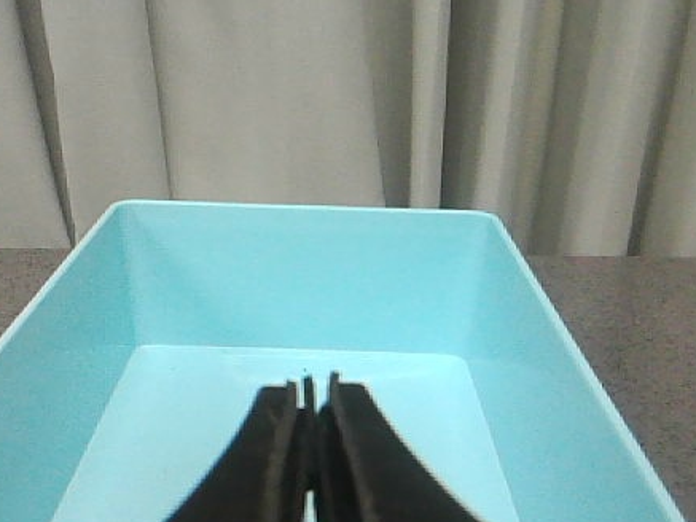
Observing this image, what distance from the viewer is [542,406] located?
365 mm

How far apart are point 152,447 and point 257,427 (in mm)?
339

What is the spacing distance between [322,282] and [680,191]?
392mm

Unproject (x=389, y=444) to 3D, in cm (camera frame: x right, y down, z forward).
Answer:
(0.5, 2.3, 10.0)

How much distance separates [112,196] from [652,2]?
1.538ft

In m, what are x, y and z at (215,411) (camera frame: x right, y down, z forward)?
(-0.078, 0.088, 0.457)

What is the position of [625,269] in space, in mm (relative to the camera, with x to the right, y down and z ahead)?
(241, 8, 696)

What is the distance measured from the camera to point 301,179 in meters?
0.67

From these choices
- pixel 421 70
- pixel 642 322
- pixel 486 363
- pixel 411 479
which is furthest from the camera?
pixel 421 70

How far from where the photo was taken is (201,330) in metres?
0.52

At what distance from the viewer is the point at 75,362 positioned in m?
0.40

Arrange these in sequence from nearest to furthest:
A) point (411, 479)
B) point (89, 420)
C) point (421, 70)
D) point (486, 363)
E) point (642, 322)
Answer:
point (411, 479) → point (89, 420) → point (486, 363) → point (642, 322) → point (421, 70)

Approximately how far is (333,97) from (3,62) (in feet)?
0.86

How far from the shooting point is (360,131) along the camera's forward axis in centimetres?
65.8

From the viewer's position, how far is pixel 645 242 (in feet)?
2.50

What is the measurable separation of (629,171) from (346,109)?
10.20 inches

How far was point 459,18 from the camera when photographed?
65.8cm

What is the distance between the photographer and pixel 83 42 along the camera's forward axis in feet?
1.97

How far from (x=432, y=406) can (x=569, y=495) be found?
157 mm

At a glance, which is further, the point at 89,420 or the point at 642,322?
the point at 642,322

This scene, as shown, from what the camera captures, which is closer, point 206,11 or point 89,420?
point 89,420

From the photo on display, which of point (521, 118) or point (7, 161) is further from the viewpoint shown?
point (521, 118)

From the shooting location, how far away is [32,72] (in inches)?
24.86
